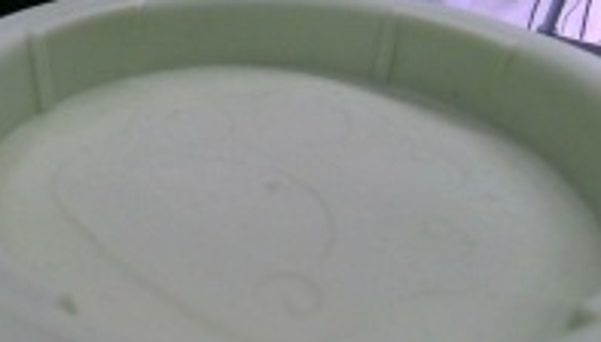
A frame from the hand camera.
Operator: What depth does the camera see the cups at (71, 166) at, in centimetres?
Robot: no cups in view
